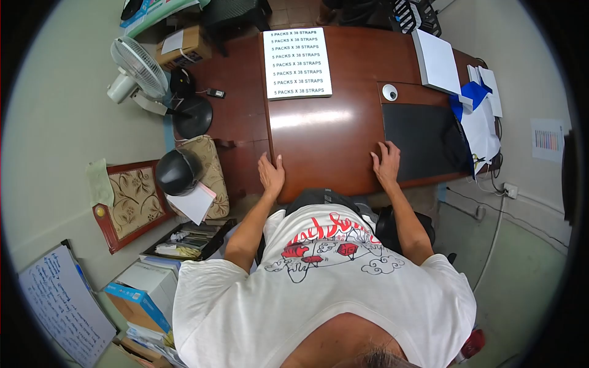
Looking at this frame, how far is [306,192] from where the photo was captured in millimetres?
561

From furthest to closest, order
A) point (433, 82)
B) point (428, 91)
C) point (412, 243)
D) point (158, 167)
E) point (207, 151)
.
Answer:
point (207, 151)
point (158, 167)
point (428, 91)
point (433, 82)
point (412, 243)

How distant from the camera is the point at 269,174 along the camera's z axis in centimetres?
61.2

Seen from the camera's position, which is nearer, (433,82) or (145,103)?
(433,82)

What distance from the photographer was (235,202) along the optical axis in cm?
143.8

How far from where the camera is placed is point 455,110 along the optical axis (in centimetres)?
53.0

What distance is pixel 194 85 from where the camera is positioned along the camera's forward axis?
1.30 m

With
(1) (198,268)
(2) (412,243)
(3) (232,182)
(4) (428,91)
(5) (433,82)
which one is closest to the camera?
(1) (198,268)

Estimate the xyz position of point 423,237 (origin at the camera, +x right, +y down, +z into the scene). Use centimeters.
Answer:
(35.8, 15.8, 38.6)

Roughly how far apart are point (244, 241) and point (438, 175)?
835mm

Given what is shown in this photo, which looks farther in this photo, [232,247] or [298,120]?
[298,120]

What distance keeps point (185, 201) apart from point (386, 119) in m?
1.11

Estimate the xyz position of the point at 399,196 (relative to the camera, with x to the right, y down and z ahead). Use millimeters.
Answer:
(343, 57, 507)

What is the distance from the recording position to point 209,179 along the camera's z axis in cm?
99.5

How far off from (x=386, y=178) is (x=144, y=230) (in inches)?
49.63

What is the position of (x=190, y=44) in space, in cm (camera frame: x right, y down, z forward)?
(-106.3, -146.2, 146.0)

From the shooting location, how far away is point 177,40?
3.188ft

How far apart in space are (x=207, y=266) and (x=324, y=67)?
66.1 cm

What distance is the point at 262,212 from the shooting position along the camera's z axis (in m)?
0.53

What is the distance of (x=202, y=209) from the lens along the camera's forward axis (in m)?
1.01

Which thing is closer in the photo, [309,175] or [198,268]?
[198,268]

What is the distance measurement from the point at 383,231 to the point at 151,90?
1.36 meters

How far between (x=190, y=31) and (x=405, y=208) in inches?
85.87
